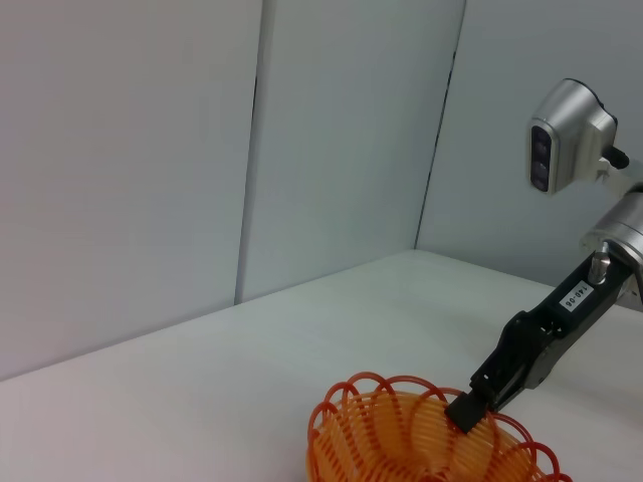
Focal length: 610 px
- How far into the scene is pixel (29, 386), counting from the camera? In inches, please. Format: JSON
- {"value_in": 16.6}
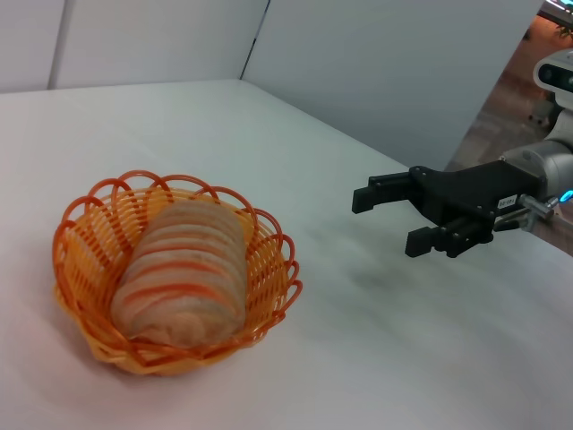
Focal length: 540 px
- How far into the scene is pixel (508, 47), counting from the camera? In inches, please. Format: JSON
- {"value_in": 31.4}
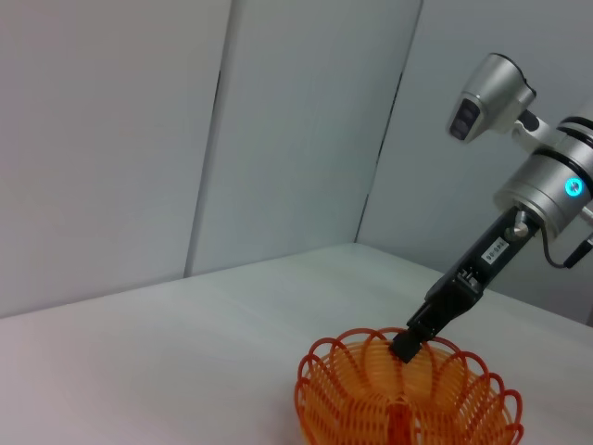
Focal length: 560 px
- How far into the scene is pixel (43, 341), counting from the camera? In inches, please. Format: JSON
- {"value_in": 16.6}
